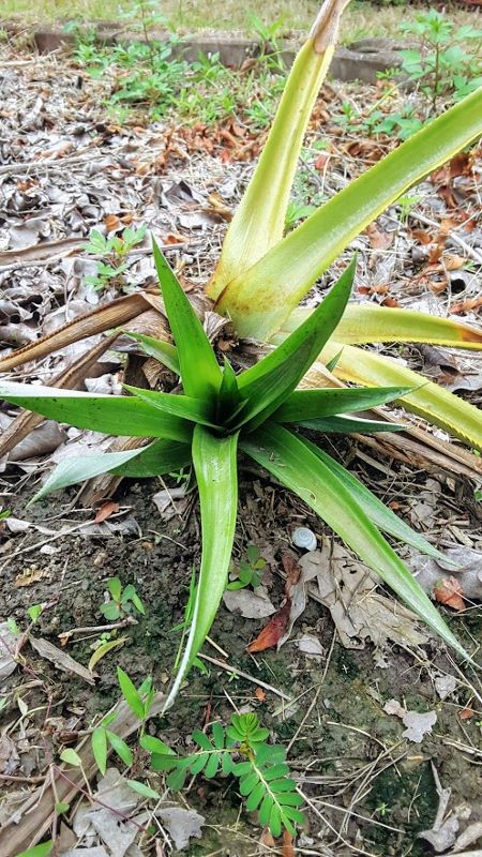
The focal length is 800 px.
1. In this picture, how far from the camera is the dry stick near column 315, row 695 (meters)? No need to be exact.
In camera coordinates, the dry stick near column 315, row 695 has a depth of 0.49 meters.
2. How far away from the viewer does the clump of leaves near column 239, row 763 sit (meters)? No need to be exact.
From the viewpoint of this photo, the clump of leaves near column 239, row 763 is 0.45 meters away.
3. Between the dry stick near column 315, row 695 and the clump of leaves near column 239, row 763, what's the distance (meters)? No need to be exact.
As the crow flies, the dry stick near column 315, row 695 to the clump of leaves near column 239, row 763 is 0.07 meters.
